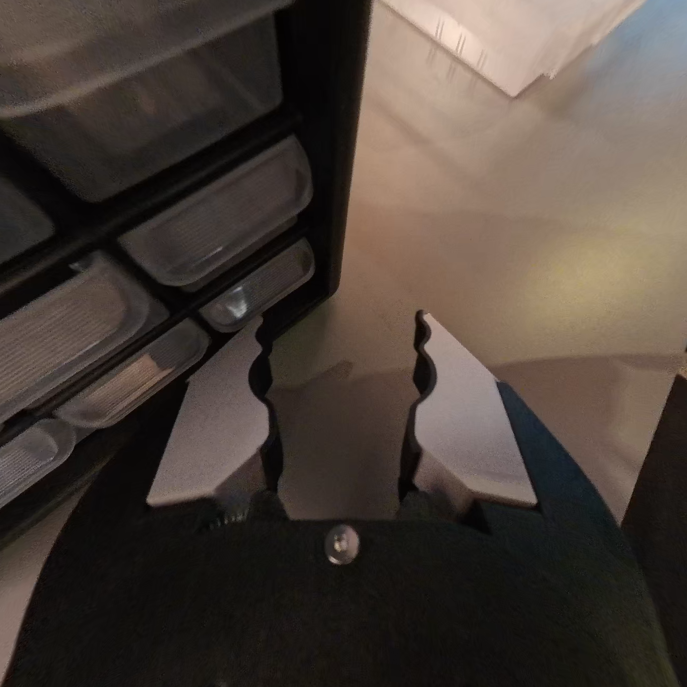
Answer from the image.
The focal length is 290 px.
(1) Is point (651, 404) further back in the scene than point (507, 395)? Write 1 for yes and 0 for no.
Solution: 1
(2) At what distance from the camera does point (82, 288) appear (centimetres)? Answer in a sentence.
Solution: Point (82, 288) is at a depth of 6.8 cm.
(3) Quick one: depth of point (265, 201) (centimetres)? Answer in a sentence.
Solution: Point (265, 201) sits 8.4 cm from the camera.
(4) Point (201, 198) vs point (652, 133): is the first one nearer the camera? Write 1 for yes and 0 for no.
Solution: 1
